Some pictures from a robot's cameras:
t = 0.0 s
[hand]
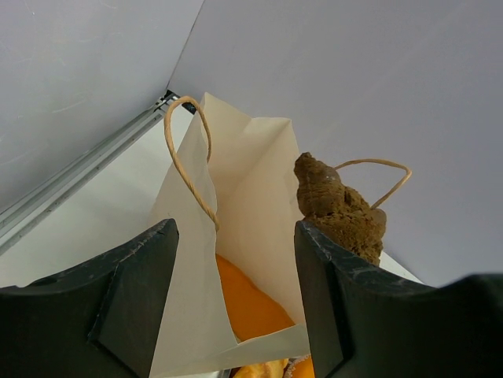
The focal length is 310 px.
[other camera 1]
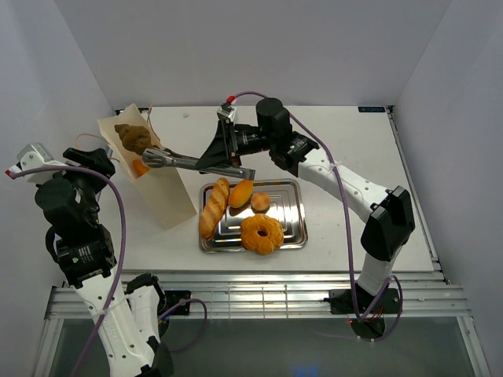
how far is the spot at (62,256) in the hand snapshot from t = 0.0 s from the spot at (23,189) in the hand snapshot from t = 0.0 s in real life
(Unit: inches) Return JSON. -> {"value_in": 4.8}
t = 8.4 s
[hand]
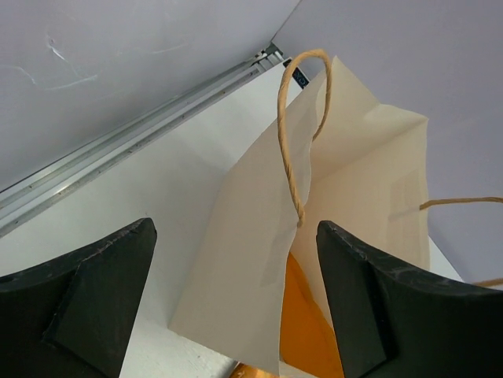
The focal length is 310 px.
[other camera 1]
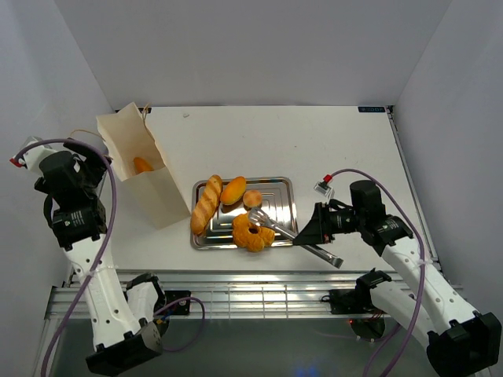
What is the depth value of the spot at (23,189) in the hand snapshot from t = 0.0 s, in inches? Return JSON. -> {"value_in": 18.4}
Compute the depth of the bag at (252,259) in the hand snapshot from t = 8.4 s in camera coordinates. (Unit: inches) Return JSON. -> {"value_in": 10.4}
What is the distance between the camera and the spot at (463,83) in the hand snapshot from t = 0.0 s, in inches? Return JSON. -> {"value_in": 21.8}
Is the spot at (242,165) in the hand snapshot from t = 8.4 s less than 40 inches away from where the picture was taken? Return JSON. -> {"value": true}
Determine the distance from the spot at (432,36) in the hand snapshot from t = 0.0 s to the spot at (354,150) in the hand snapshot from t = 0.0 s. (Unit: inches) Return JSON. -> {"value_in": 10.5}
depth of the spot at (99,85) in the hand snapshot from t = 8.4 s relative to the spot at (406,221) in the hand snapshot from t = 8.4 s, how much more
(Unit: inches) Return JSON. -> {"value_in": 2.9}
